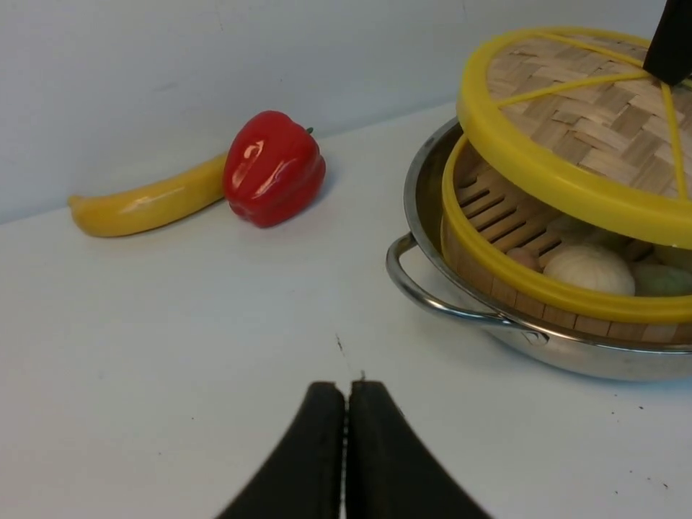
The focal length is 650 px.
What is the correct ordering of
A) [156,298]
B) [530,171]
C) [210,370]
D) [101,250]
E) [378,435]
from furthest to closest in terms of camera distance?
1. [101,250]
2. [156,298]
3. [210,370]
4. [530,171]
5. [378,435]

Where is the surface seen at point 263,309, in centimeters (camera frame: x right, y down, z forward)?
(-5.7, 3.5, 45.1)

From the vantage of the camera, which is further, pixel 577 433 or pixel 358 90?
pixel 358 90

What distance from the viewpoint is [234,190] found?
500 mm

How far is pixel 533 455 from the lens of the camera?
348mm

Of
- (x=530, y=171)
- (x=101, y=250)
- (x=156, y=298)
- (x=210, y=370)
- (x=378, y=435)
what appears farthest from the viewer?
(x=101, y=250)

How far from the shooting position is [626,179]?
1.044ft

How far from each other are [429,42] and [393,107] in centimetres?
6.7

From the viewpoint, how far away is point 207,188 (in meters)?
0.542

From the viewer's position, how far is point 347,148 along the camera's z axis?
1.964 ft

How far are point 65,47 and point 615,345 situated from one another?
44.4 centimetres

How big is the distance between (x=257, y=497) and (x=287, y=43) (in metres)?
0.529

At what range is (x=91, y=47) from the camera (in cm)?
50.9

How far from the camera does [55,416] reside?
15.74 inches

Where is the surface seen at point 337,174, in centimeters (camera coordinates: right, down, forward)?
(-0.7, -7.4, 56.8)

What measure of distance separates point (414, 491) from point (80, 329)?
0.426 meters

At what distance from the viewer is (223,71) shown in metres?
0.558

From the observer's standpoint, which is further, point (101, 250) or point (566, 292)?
point (101, 250)

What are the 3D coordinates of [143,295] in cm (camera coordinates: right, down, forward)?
(-14.9, 2.7, 47.6)

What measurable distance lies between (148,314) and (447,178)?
22.9 cm

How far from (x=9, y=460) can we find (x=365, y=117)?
42.0cm

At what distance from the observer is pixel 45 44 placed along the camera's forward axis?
49.7 centimetres

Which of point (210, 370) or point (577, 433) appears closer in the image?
point (577, 433)
